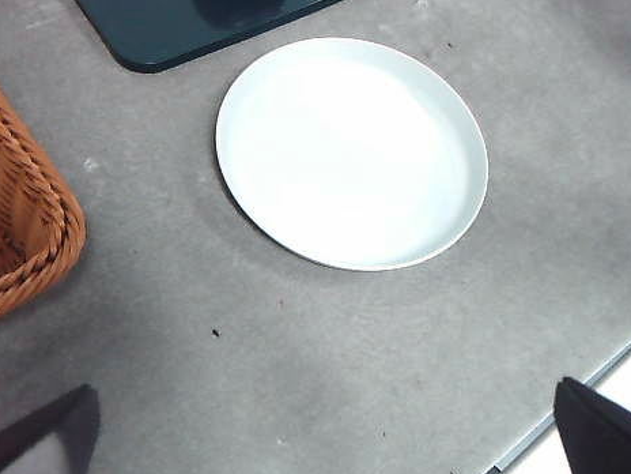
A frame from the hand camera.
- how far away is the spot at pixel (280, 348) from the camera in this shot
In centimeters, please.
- 36.3 centimeters.
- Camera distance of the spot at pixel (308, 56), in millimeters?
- 453 millimeters.
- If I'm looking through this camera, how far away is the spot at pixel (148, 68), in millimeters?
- 435 millimeters.
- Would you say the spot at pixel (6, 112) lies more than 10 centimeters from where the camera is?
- Yes.
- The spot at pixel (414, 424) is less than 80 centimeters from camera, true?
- Yes.
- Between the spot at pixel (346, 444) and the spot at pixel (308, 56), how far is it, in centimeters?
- 27.1 centimeters.
